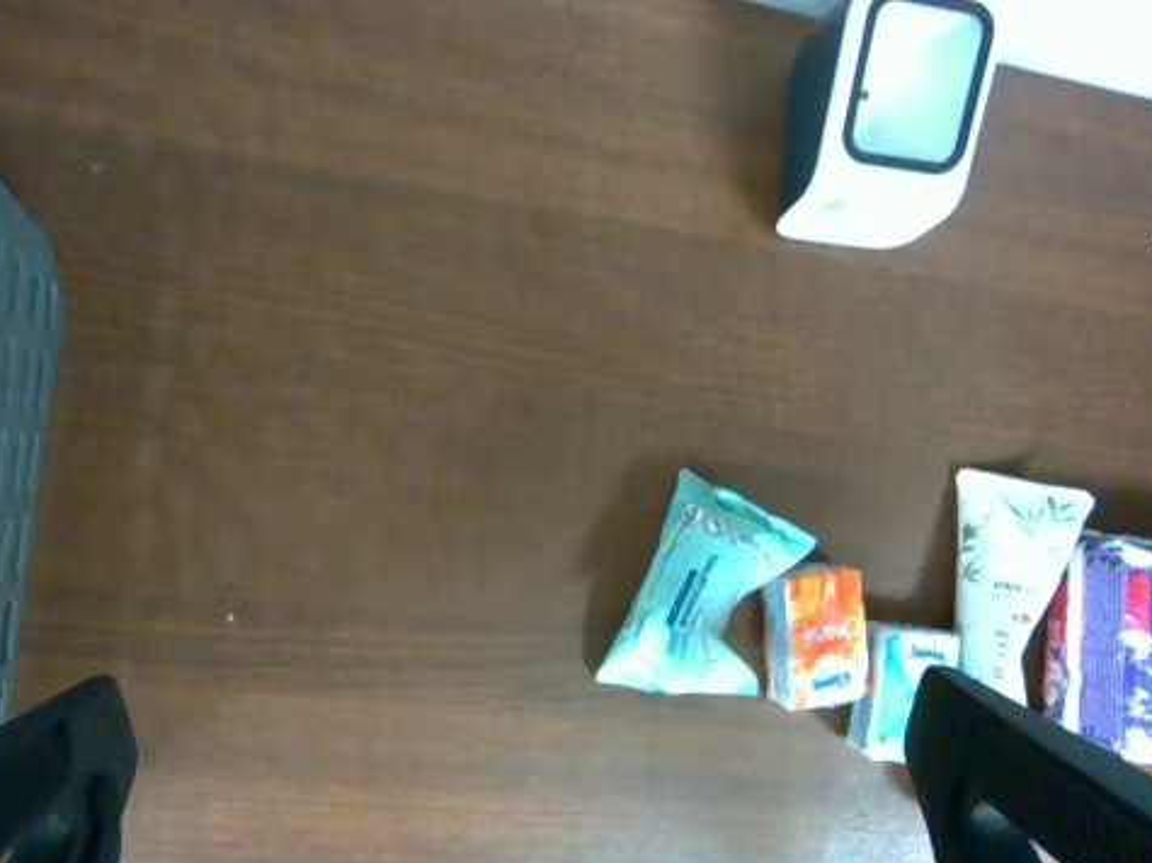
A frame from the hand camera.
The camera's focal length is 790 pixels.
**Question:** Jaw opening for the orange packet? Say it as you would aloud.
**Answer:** fifty-six millimetres

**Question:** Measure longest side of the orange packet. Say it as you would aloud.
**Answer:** seventy-nine millimetres

